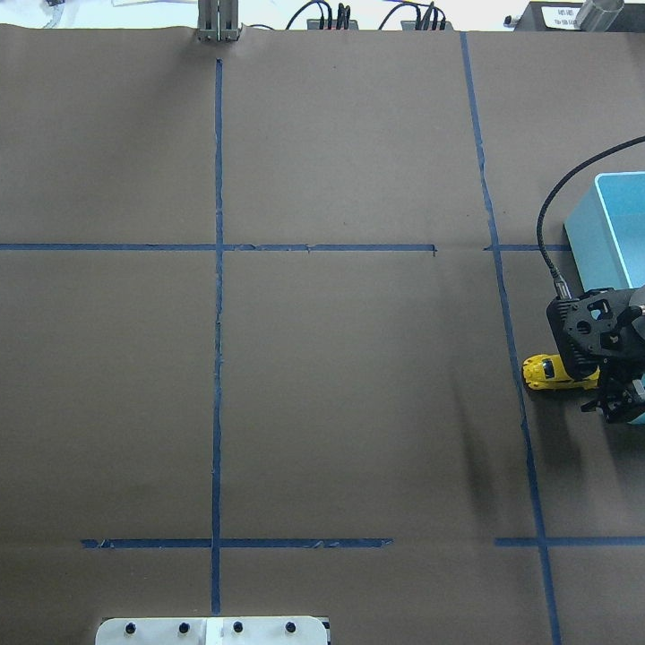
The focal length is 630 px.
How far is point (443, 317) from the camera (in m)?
0.86
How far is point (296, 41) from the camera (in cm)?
103.0
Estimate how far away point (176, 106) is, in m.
0.98
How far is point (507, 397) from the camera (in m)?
0.83
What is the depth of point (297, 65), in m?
1.02
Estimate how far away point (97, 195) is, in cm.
92.9
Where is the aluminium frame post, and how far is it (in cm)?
(218, 20), 99.3 cm
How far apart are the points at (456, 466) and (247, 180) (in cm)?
49.5
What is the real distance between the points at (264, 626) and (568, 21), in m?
1.10
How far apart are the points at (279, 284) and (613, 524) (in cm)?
51.3
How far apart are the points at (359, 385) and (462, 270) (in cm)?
23.3
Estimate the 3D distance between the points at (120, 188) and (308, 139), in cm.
29.9
